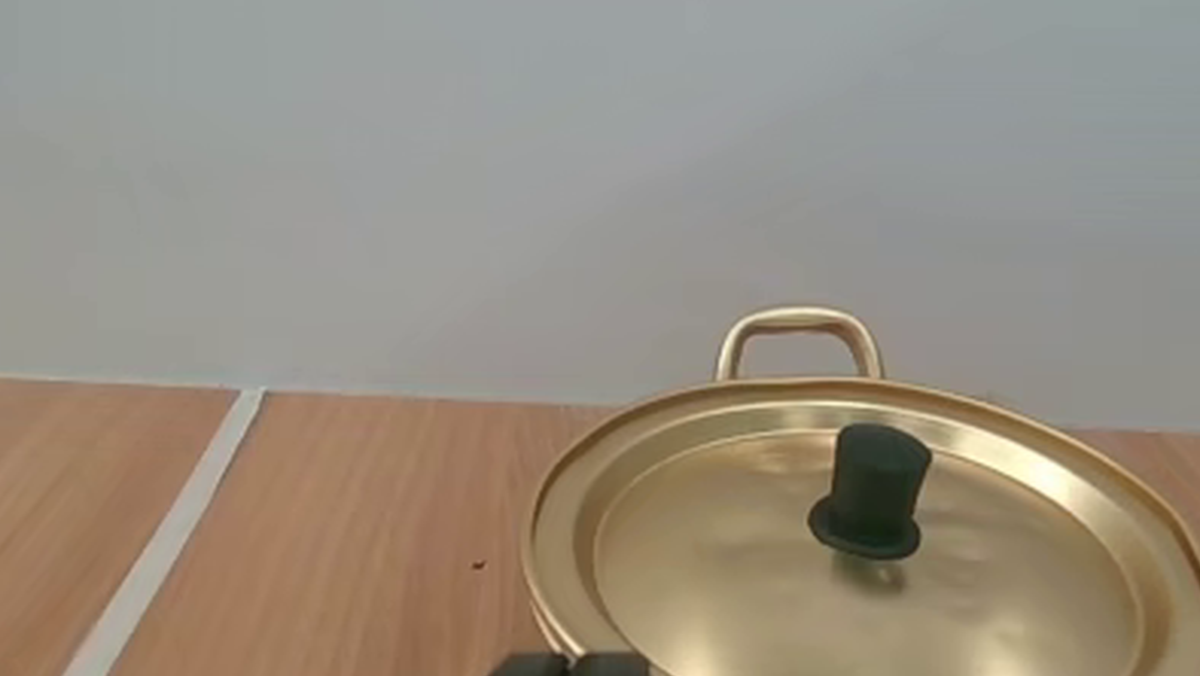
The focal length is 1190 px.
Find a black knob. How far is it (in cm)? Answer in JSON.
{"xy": [881, 461], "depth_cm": 27.6}
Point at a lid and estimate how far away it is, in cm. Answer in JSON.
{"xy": [869, 573], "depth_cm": 27.4}
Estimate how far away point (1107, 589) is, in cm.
28.9
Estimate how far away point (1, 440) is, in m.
0.44
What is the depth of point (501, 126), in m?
0.44
